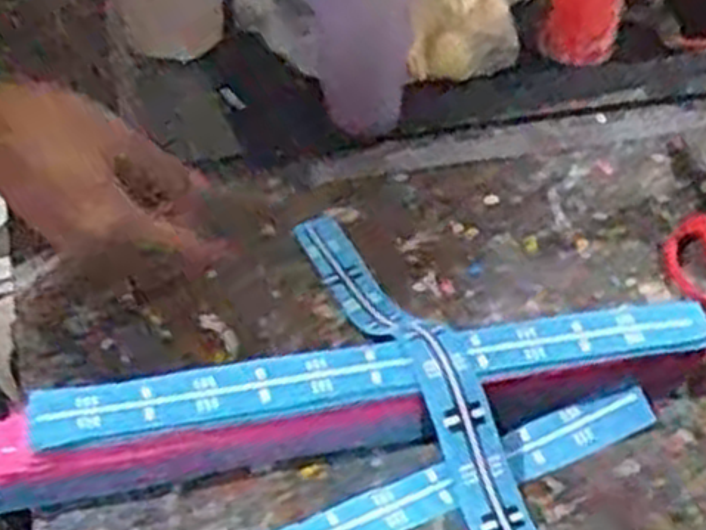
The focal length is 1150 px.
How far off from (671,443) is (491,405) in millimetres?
111

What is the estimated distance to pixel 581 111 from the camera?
926mm

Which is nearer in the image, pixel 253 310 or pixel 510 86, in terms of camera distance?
pixel 253 310

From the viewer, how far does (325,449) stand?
0.65 m

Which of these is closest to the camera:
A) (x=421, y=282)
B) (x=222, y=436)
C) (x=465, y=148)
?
(x=222, y=436)

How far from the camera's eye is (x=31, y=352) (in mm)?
758

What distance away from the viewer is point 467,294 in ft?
2.50

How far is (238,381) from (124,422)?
65 millimetres

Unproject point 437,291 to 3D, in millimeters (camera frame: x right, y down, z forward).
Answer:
(57, 18, 767)

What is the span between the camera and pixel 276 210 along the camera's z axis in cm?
81.9

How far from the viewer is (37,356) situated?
2.496 feet

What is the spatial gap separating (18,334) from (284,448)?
0.709ft

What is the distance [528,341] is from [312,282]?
0.629 feet

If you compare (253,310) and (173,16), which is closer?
(253,310)

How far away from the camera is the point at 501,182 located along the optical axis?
2.804 ft

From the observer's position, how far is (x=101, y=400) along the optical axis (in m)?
0.63

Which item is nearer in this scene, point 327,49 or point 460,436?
point 460,436

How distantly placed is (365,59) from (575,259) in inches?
10.33

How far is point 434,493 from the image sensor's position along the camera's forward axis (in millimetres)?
629

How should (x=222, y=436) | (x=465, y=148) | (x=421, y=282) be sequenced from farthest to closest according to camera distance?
(x=465, y=148) → (x=421, y=282) → (x=222, y=436)

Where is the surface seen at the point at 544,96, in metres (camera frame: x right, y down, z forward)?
(0.156, -0.137, 0.935)

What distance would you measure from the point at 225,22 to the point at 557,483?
50.7cm

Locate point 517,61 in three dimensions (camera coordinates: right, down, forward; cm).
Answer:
(13.7, -16.9, 95.5)
